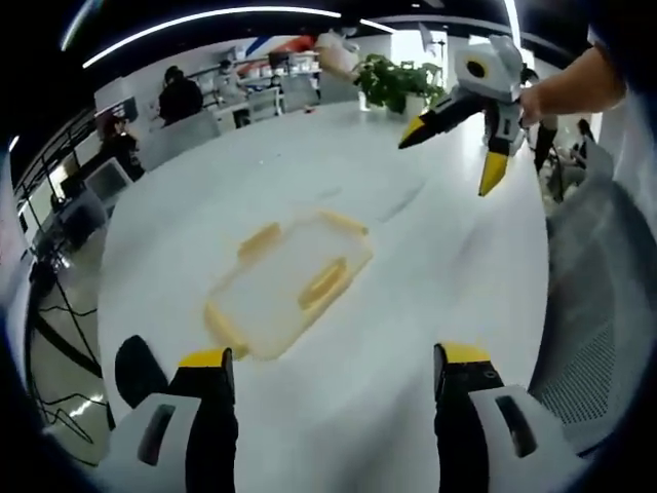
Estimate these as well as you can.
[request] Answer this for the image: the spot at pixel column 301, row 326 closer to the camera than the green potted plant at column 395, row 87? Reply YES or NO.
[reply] YES.
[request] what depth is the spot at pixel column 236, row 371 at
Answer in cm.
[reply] Approximately 15.4 centimetres.
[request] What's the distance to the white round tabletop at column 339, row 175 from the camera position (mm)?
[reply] Approximately 385 millimetres.
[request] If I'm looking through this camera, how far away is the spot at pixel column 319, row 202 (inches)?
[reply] Approximately 12.7 inches.
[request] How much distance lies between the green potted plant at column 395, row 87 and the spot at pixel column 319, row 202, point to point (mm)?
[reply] Approximately 638 millimetres.
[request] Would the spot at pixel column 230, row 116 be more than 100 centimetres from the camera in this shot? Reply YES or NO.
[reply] YES.
